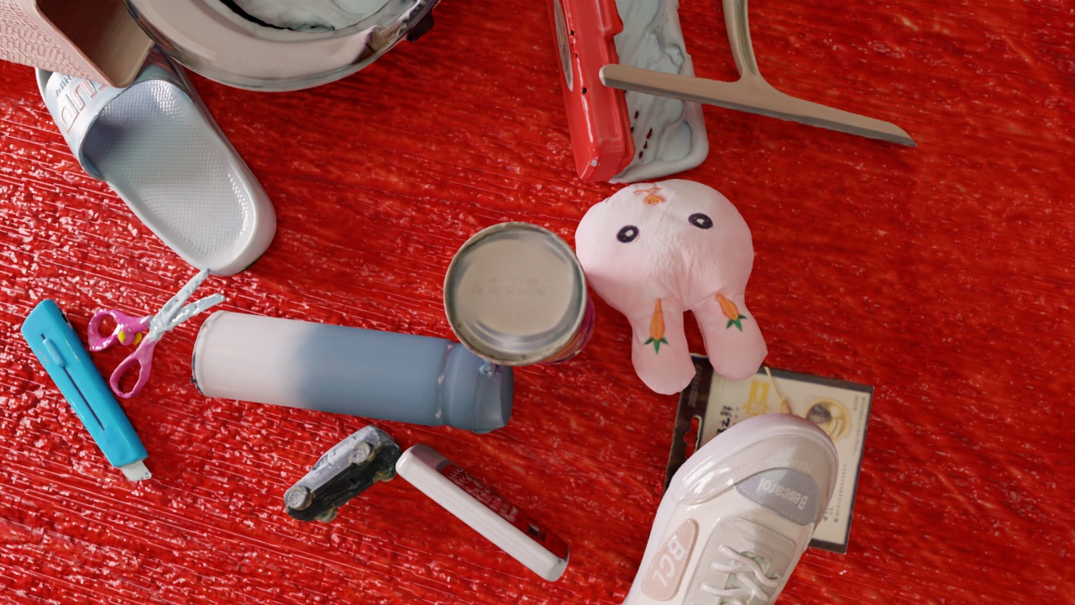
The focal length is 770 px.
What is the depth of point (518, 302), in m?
0.431
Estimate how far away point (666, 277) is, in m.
0.489
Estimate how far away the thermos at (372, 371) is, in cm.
54.8
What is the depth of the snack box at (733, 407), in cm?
52.5
